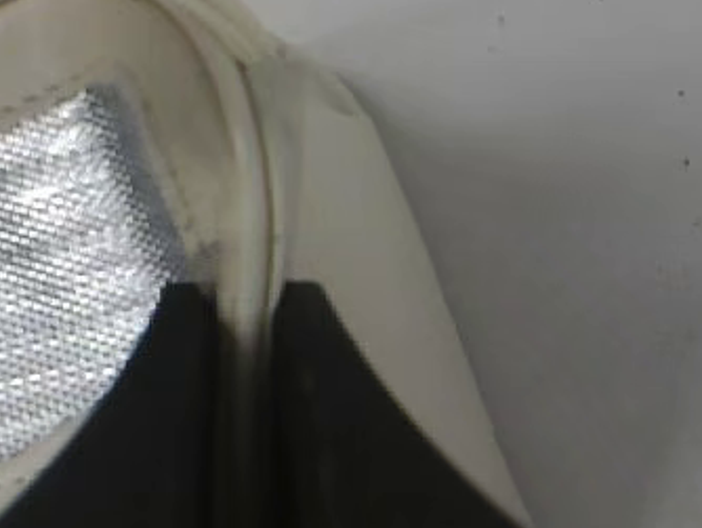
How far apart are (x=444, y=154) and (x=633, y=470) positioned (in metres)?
0.082

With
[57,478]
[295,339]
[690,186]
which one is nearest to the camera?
[57,478]

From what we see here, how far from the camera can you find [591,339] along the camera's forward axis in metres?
0.246

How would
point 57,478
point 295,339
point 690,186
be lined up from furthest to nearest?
1. point 690,186
2. point 295,339
3. point 57,478

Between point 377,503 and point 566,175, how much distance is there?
0.176 meters

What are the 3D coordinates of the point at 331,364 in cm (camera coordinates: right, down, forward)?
(-0.2, 0.9, 9.8)

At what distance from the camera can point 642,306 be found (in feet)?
0.798

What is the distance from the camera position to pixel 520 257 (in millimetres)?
247

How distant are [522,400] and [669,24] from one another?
9.2 centimetres

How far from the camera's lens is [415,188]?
250mm

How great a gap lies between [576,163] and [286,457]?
162 mm

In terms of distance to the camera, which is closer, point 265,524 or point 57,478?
point 57,478

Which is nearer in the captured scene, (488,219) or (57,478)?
(57,478)

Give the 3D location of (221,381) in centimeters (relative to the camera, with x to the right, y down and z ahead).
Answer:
(-1.3, 1.2, 10.6)

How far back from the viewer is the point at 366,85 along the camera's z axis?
0.821ft

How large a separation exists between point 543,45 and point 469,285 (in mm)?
59

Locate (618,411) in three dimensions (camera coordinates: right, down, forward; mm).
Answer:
(60, 33, 246)

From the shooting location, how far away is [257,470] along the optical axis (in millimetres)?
107

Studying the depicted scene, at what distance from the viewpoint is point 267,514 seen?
0.349ft

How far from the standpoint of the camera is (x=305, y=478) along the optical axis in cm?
8.5

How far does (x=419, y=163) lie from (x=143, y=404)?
16.7cm

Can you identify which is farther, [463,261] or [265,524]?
[463,261]

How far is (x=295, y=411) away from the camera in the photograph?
0.305 feet
